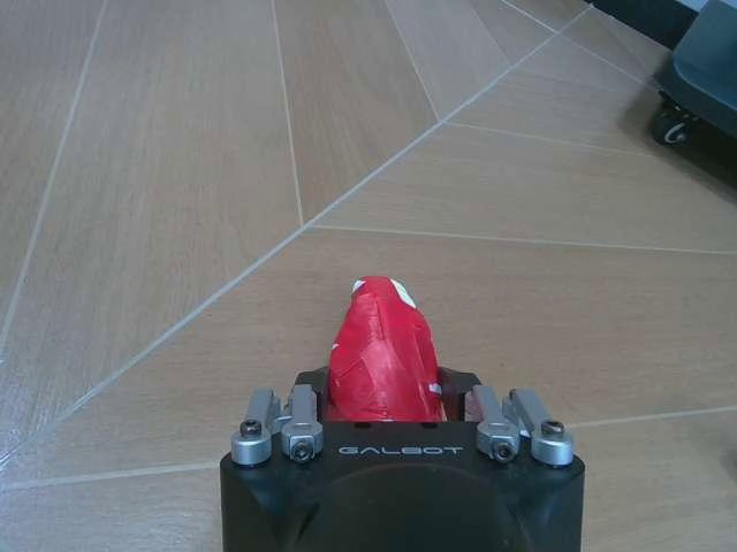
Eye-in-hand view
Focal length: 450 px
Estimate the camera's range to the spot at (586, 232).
37.4 cm
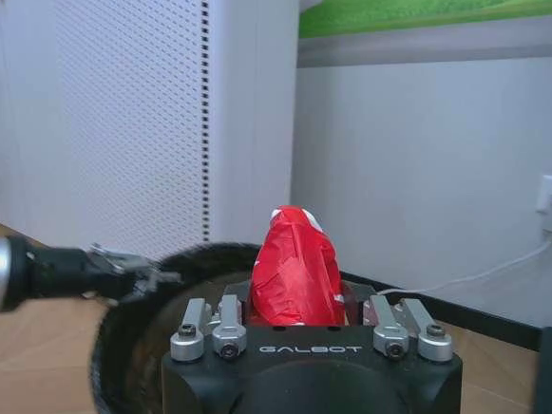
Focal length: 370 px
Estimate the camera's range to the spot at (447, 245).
100.3 cm
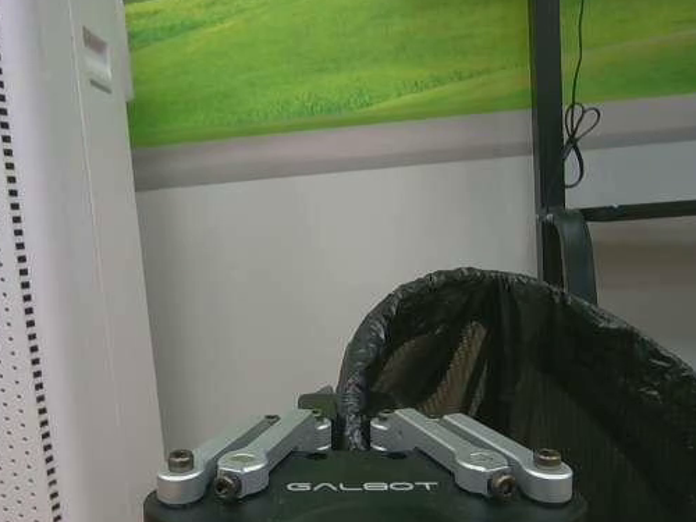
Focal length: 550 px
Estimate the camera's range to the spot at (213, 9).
105.4 cm
